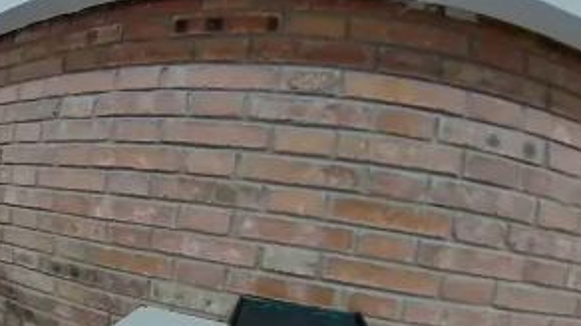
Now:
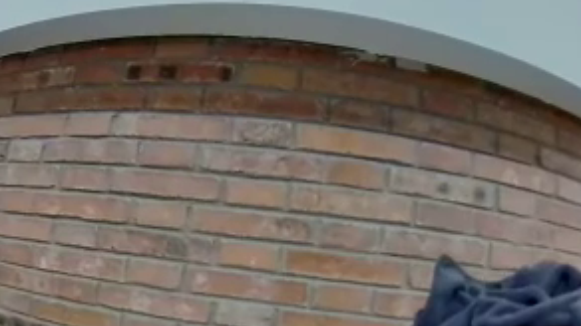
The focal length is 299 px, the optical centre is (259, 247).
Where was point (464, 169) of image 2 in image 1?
[514, 123]
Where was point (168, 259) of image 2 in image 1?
[217, 205]
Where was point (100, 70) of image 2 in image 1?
[147, 26]
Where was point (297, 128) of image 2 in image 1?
[345, 76]
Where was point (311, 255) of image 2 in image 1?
[357, 203]
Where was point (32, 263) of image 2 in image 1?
[88, 213]
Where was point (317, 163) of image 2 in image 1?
[365, 112]
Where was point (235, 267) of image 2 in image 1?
[283, 213]
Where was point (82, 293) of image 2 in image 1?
[135, 239]
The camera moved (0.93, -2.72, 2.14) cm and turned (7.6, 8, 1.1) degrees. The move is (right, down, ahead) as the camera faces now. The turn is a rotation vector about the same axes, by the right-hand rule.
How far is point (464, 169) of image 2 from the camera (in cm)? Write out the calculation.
Match in image 1: (514, 123)
Lens distortion: too large to triangulate
Depth by eye ≈ 52.5 cm
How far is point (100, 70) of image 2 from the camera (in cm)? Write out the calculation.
Match in image 1: (147, 26)
Lens distortion: too large to triangulate
Depth by eye ≈ 55.5 cm
